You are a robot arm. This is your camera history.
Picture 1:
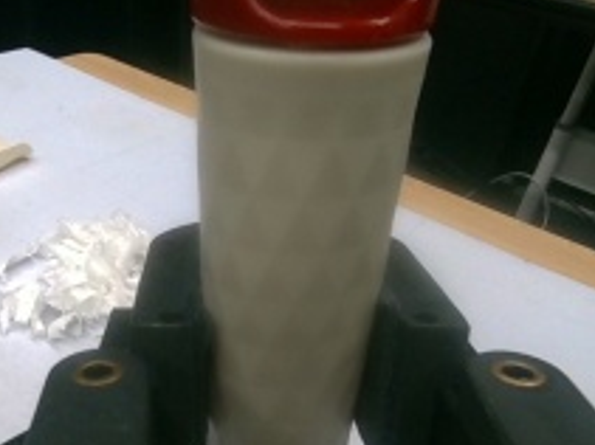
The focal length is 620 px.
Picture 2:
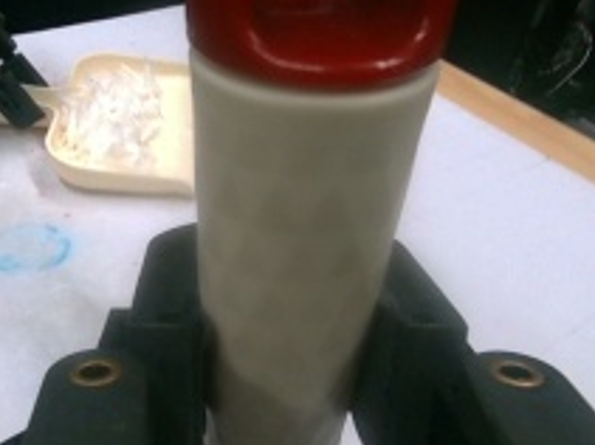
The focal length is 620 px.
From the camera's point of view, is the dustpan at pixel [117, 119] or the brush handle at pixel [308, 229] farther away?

The dustpan

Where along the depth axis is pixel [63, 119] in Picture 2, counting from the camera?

Around 42.9 cm

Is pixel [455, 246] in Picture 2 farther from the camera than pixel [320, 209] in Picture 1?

Yes

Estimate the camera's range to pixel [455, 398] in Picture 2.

Around 7.5 cm

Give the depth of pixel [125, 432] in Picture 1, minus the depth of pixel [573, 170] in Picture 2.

-48.6 cm

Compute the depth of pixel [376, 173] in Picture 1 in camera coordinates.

Around 7.2 cm

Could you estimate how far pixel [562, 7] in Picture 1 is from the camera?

Around 107.4 cm

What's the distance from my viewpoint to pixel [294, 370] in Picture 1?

Around 8.1 cm

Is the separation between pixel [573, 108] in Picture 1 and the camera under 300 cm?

Yes

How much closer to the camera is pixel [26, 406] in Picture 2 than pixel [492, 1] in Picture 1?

85.4 cm

